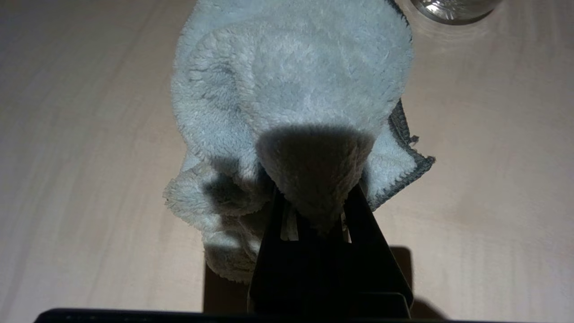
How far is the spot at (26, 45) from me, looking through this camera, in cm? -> 19.3
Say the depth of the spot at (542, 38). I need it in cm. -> 18.8
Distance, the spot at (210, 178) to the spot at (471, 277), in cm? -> 15.1
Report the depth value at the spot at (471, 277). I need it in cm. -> 16.0
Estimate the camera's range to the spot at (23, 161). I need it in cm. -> 17.6
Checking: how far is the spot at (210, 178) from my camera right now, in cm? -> 11.1
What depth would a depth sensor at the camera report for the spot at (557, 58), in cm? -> 18.5
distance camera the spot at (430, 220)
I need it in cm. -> 16.6
